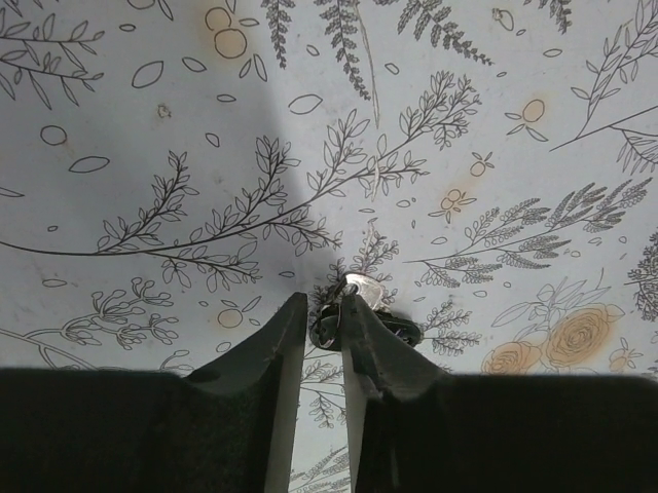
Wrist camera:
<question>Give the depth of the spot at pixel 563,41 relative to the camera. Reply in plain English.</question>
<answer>The depth of the spot at pixel 563,41 is 0.133 m.</answer>
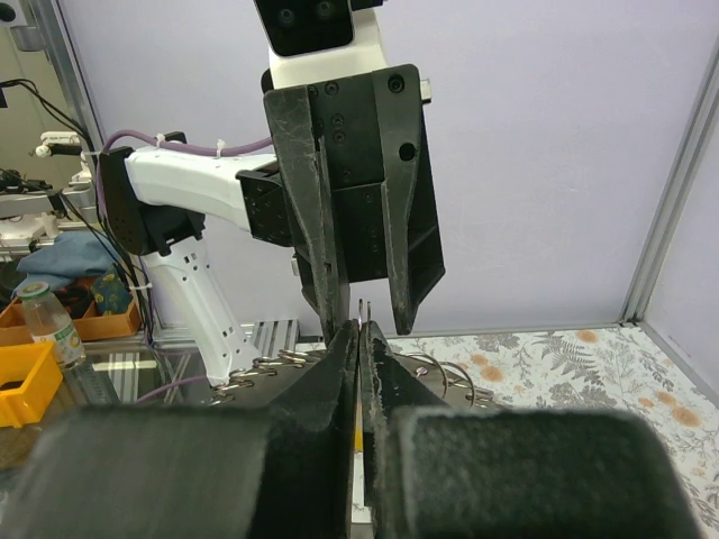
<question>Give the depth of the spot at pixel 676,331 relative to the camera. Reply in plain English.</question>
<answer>The depth of the spot at pixel 676,331 is 0.850 m.</answer>
